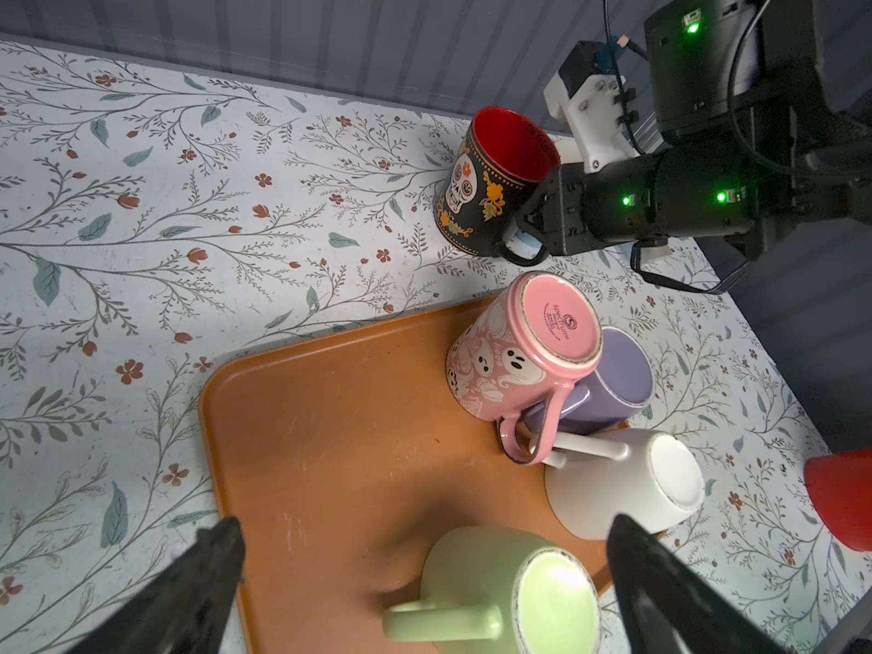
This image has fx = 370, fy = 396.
**Question:** In top-left-origin pixel coordinates, would checking whether the y of the purple mug at (618, 387) is below the y of the green mug at (509, 598) numerically return true?
**Answer:** yes

**Question:** Pulled directly away from the camera, would the green mug at (509, 598) lead the way ahead of the purple mug at (618, 387)?
**Answer:** no

**Question:** If the camera focused exactly on the purple mug at (618, 387), would the green mug at (509, 598) be blurred because it lies behind the focus or in front of the focus?
**Answer:** in front of the focus

**Question:** Of the two sideways gaps around the purple mug at (618, 387), is the gap to the left border the smaller one?
**Answer:** no

